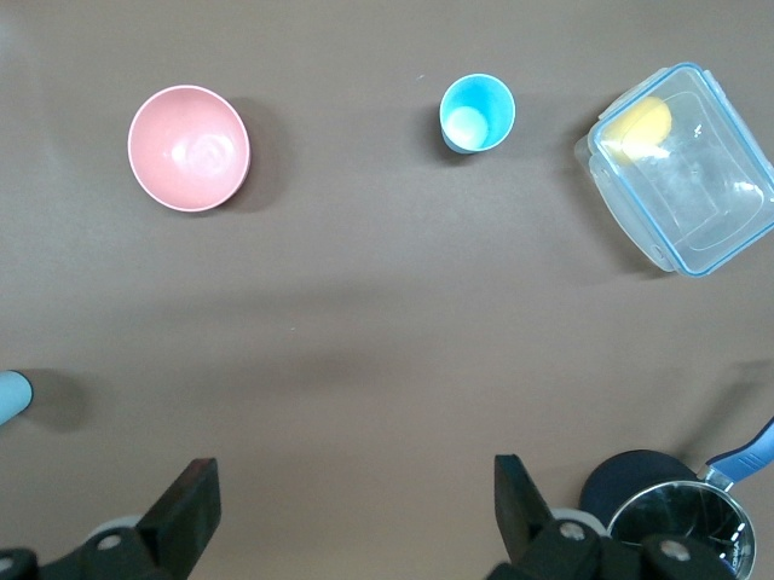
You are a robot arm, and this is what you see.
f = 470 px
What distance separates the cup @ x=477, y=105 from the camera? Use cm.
54.2

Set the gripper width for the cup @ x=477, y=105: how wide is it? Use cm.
8.3

